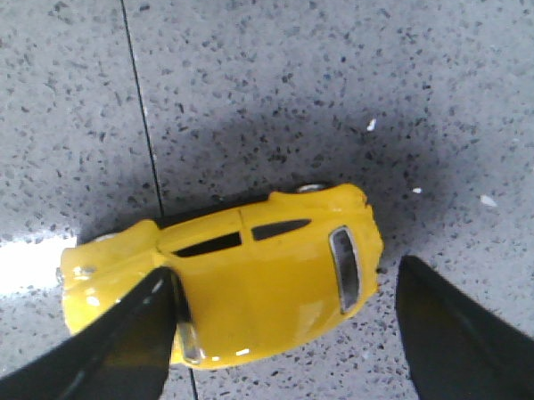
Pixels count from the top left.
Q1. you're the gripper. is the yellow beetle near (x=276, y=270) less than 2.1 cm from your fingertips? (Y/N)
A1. Y.

